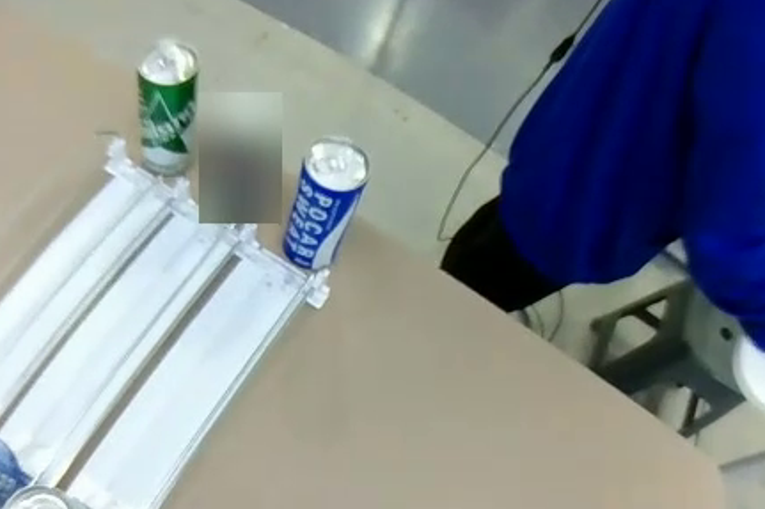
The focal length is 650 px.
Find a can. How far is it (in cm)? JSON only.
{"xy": [336, 167], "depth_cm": 48.1}
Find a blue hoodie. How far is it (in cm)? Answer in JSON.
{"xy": [694, 96], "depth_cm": 54.2}
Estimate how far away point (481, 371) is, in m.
0.592
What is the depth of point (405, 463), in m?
0.541
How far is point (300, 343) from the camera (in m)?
0.558
